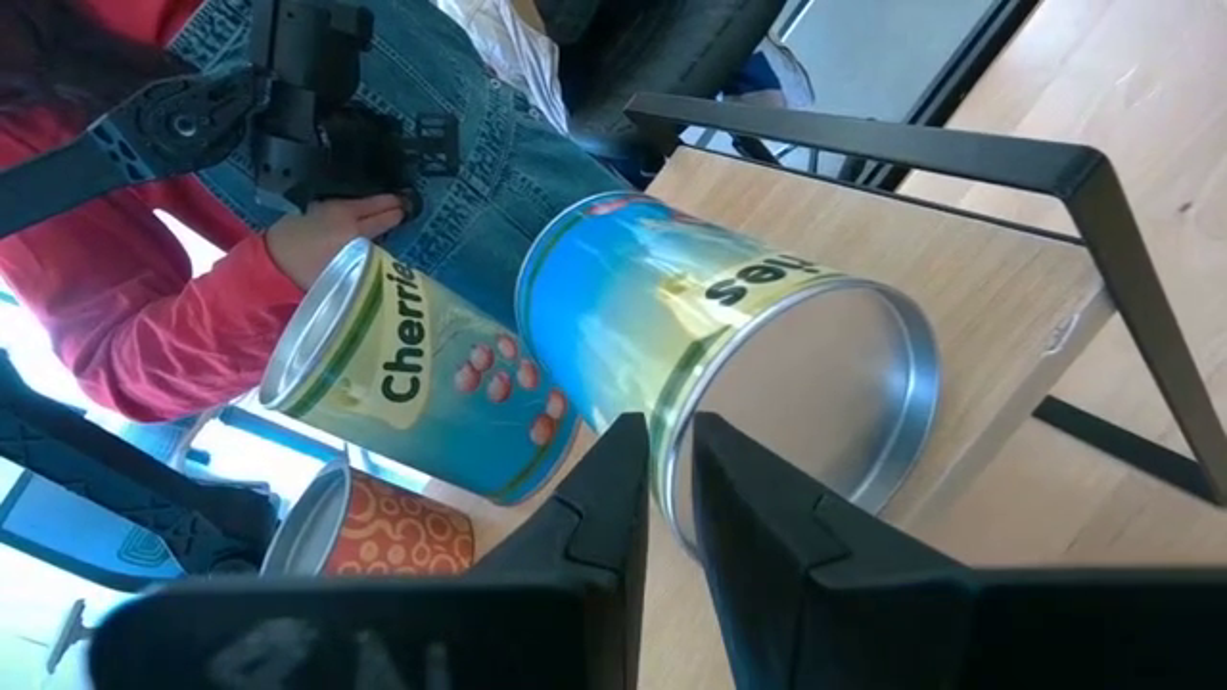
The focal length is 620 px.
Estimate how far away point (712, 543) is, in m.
0.094
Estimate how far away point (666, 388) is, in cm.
11.4
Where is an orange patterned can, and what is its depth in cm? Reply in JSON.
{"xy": [365, 528], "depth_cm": 22.4}
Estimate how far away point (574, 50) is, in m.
1.187
